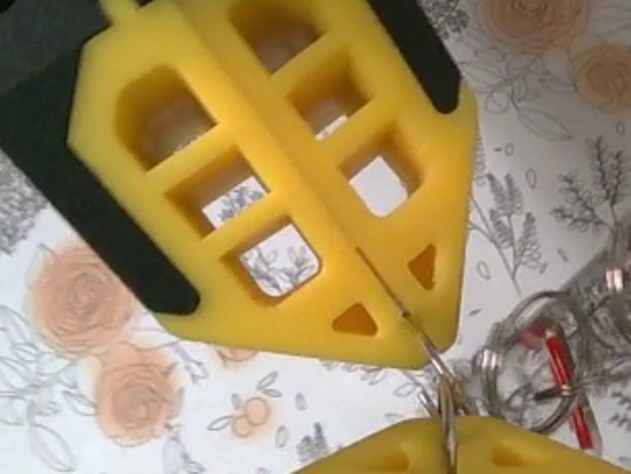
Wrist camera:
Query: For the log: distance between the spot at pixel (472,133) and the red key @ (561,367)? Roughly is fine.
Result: 17 centimetres.
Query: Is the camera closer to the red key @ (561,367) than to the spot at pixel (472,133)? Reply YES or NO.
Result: NO.
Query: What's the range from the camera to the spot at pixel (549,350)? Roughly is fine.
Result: 26 centimetres.
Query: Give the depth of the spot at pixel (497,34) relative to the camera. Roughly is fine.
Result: 29 centimetres.
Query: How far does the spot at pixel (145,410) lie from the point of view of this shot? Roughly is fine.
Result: 29 centimetres.
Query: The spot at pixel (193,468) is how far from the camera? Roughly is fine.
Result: 28 centimetres.
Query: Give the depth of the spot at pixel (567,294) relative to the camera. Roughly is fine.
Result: 26 centimetres.
